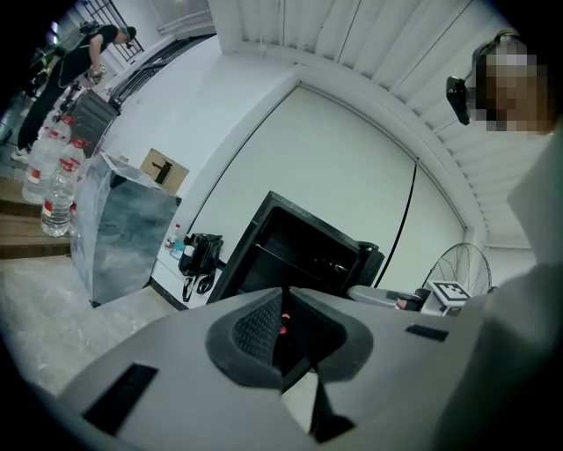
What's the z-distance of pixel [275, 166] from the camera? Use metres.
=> 1.085 metres
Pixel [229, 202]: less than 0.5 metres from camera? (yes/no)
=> no
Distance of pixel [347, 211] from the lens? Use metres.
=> 1.074 metres
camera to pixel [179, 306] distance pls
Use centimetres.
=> 79.7 centimetres
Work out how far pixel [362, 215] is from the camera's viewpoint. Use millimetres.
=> 1077 millimetres
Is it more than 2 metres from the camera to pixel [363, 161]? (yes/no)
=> no
